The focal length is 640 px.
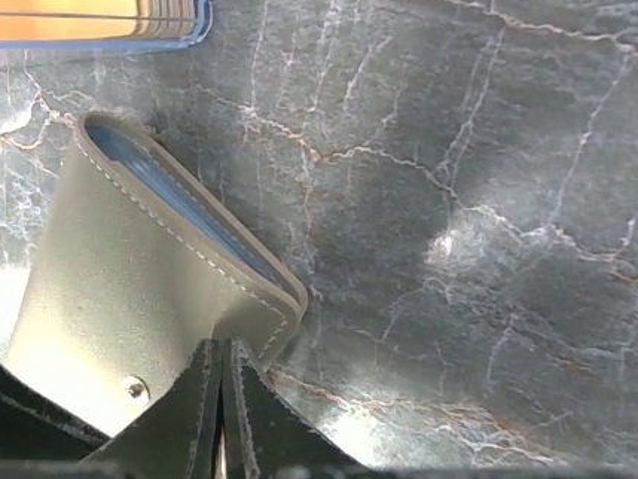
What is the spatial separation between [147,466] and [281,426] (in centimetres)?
2.2

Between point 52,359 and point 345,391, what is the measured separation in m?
0.092

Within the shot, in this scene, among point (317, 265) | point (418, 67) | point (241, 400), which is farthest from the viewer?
point (317, 265)

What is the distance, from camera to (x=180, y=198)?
15.3 centimetres

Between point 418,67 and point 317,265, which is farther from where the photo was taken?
point 317,265

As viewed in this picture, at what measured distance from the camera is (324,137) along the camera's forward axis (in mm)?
137

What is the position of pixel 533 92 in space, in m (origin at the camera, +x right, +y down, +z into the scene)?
(0.035, -0.024, 0.113)

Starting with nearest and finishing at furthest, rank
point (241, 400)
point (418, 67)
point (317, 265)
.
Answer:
point (241, 400) → point (418, 67) → point (317, 265)

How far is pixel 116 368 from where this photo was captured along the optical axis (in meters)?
0.167

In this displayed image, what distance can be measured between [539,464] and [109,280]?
106 millimetres

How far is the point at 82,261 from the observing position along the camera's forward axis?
164 millimetres

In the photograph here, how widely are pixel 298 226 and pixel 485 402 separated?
0.053 m

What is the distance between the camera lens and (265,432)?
0.088 metres

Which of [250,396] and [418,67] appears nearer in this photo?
[250,396]

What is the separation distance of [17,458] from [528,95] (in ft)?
0.394

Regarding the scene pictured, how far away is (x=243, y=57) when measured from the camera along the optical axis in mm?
145

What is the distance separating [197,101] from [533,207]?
82 millimetres

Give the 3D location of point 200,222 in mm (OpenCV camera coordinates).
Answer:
(-28, -4, 150)

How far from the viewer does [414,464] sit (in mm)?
140

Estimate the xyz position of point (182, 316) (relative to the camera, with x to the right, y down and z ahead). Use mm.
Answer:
(-33, 18, 151)

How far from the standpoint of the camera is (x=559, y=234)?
4.53 inches

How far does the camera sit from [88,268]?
163mm

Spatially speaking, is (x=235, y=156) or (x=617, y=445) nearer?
(x=617, y=445)
